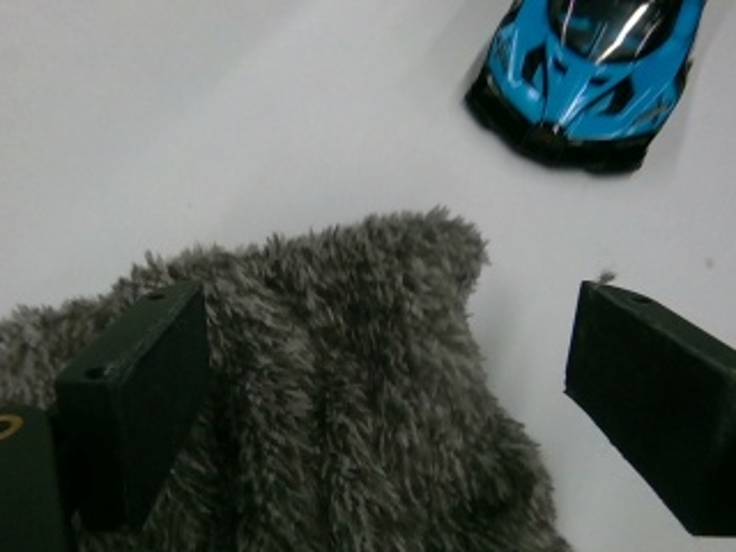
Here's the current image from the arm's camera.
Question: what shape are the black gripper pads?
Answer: Rectangular blocks

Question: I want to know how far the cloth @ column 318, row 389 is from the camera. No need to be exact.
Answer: Approximately 10 cm.

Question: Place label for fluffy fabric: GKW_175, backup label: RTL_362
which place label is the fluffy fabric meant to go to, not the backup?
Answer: The fluffy fabric should go to GKW_175.

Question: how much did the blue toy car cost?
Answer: I can't tell the toy car's price from a photo.

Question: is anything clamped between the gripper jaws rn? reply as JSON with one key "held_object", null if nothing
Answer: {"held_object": null}

